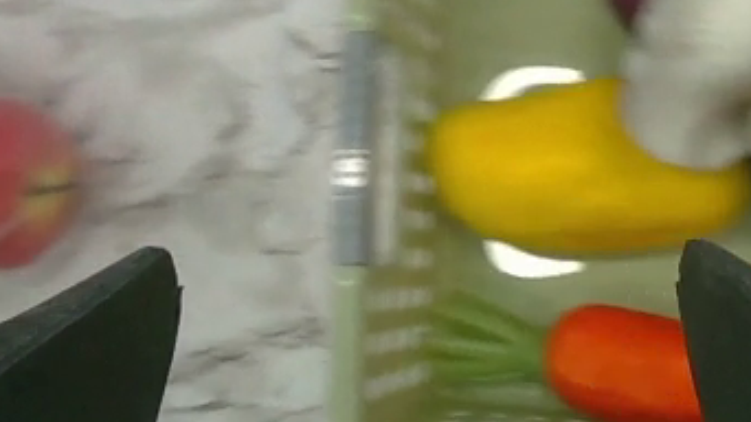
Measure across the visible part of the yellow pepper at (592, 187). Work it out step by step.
Real size ≈ 6.2 cm
Edges: (575, 85), (604, 254)
Size in the image = sqrt((604 - 575)^2 + (254 - 85)^2) = 171 px
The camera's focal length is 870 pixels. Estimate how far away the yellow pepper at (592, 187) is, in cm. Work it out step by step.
Distance = focal length * real size / size in the image = 870 * 6.2 / 171 = 31.5 cm
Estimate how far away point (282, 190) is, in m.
0.388
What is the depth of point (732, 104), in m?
0.264
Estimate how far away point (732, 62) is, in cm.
24.5
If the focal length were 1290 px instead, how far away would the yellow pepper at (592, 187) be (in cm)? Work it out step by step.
Distance = focal length * real size / size in the image = 1290 * 6.2 / 171 = 46.8 cm
